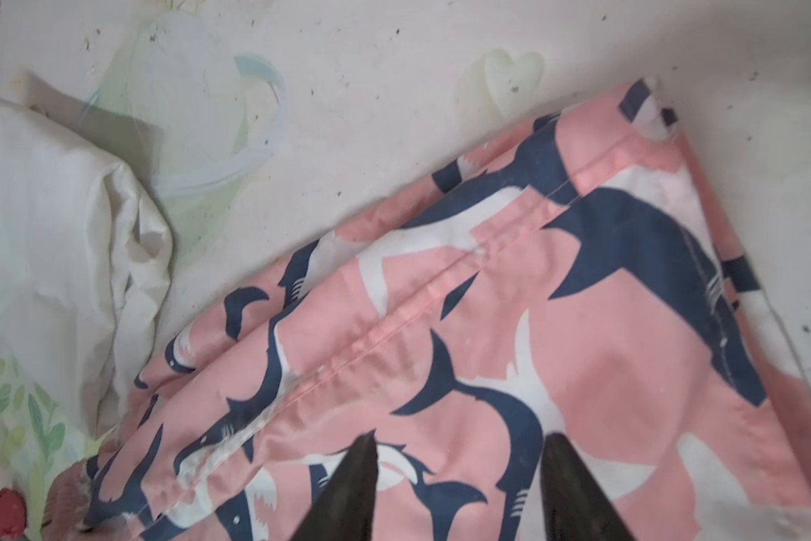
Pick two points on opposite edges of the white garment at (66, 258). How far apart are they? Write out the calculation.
True size ≈ 22.1 cm
Edge pixels: (60, 404), (72, 132)
Size in pixels = √((72 - 60)² + (404 - 132)²) = 272 px
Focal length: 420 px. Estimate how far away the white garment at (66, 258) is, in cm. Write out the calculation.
Distance from the camera = focal length · true size / size in pixels = 420 · 22.1 / 272 = 34.1 cm
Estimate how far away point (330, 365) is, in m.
0.222
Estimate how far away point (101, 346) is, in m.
0.358
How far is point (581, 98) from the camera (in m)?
0.209
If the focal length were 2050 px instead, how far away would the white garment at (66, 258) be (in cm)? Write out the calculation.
Distance from the camera = focal length · true size / size in pixels = 2050 · 22.1 / 272 = 166.6 cm
